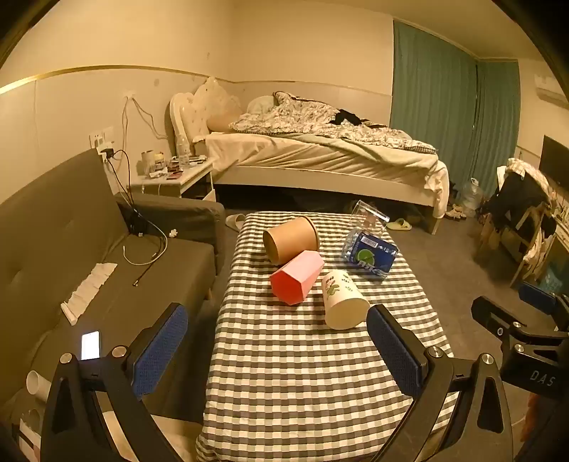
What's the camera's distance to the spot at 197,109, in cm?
144.0

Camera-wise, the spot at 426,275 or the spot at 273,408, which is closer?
spot at 273,408

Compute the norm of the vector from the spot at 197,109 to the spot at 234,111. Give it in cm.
87.2

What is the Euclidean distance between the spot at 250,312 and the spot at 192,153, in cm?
148.8

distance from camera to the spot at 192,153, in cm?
146.1

